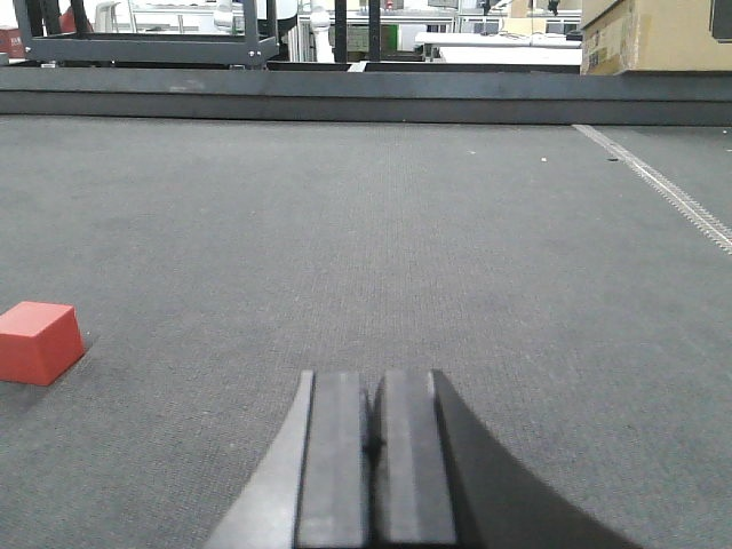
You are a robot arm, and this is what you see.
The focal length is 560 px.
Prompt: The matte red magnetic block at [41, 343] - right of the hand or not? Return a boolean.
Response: false

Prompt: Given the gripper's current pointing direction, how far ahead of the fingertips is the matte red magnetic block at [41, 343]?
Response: 18.7 centimeters ahead.

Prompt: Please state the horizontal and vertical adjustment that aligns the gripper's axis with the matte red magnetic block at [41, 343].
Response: You'd move 18.3 centimeters to the left and 9.3 centimeters down.

